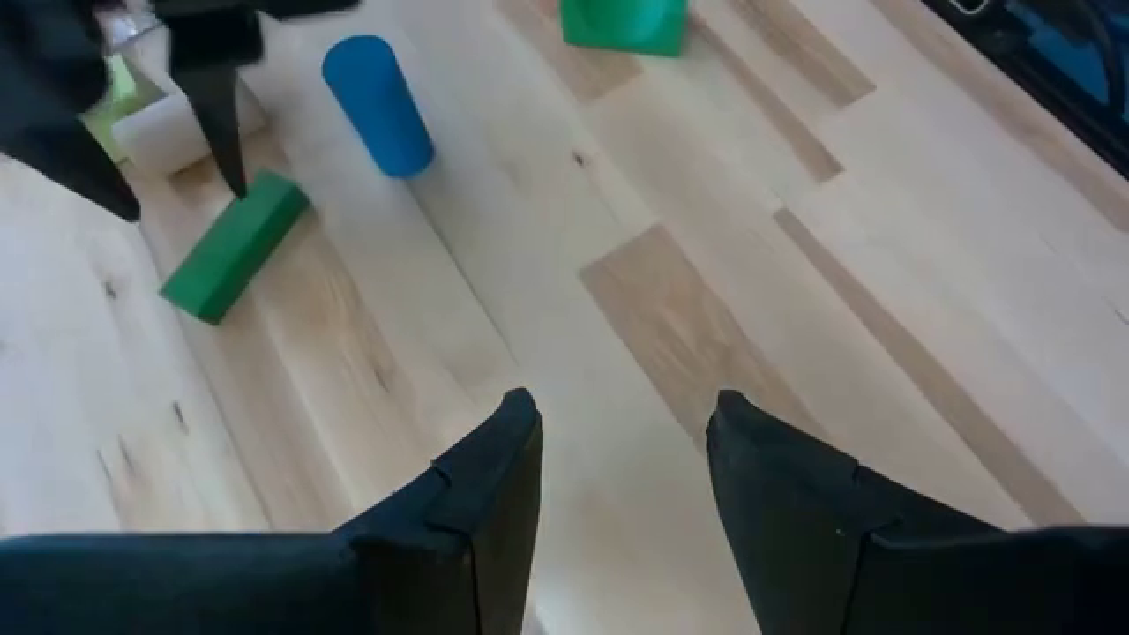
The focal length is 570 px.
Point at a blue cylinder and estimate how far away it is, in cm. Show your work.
Pixel: (362, 73)
Edge pixels: (344, 41), (422, 169)
Size in pixels = √((422 - 344)² + (169 - 41)²) = 150 px
Real size ≈ 6.4 cm
Distance from the camera = focal length · real size / size in pixels = 570 · 6.4 / 150 = 24.3 cm
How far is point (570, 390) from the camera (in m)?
0.241
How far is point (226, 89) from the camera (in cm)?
19.7
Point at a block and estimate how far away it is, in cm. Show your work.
Pixel: (205, 284)
Edge pixels: (185, 311), (286, 179)
Size in pixels = √((286 - 185)² + (311 - 179)²) = 166 px
Real size ≈ 7.4 cm
Distance from the camera = focal length · real size / size in pixels = 570 · 7.4 / 166 = 25.4 cm
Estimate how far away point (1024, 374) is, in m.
0.231
